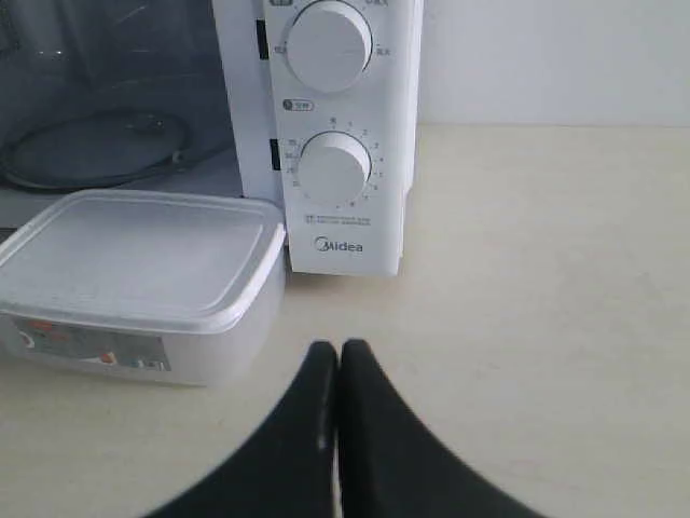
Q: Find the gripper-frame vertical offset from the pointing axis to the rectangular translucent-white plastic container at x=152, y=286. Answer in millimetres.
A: 72 mm down
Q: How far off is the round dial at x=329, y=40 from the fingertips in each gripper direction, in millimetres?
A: 4 mm to the left / 71 mm up / 203 mm forward
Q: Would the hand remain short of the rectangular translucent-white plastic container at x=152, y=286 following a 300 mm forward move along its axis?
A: No
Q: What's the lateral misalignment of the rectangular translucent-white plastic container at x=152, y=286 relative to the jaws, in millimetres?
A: 115 mm to the left
